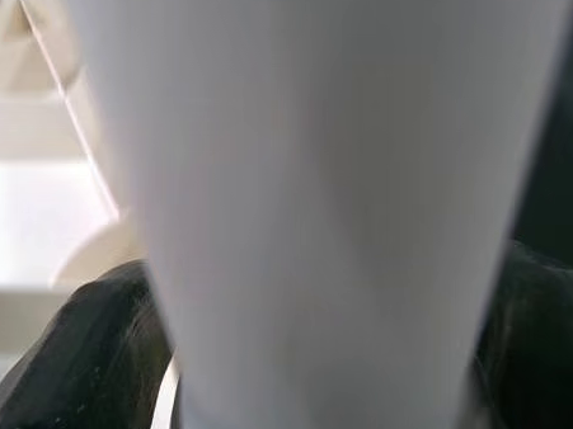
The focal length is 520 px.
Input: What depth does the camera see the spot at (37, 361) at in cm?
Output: 6.1 centimetres
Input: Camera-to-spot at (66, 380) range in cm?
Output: 5.9 centimetres
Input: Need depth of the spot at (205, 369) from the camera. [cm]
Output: 6.0 centimetres
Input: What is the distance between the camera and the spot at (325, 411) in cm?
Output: 5.8 centimetres
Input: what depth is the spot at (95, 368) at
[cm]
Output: 6.1 centimetres
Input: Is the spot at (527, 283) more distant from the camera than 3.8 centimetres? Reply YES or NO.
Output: YES
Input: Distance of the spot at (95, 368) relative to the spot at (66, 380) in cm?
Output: 0.4 centimetres
